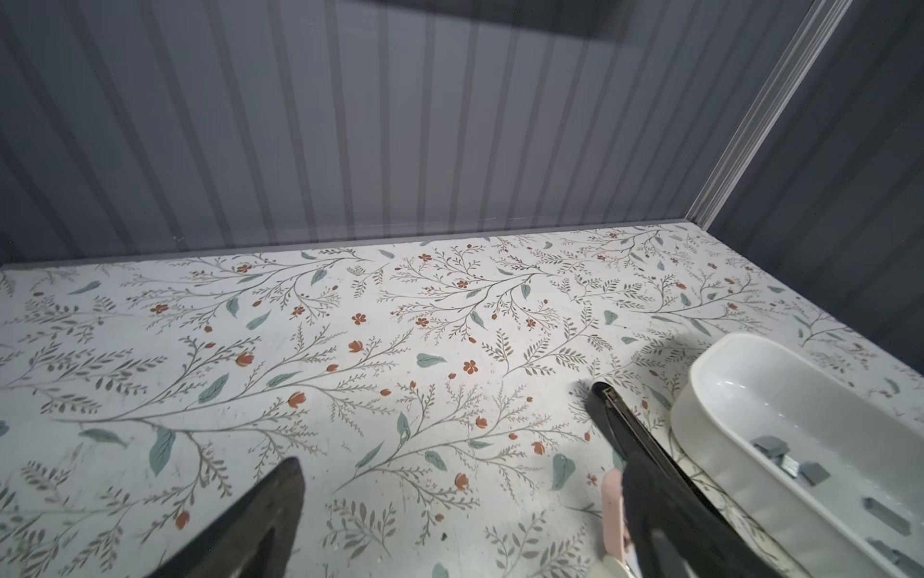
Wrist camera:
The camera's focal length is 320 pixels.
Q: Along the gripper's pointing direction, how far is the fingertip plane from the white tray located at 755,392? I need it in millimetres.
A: 211 millimetres
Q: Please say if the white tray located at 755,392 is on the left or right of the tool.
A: Right
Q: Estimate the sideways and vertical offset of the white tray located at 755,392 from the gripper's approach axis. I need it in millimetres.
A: Right: 333 millimetres, down: 172 millimetres
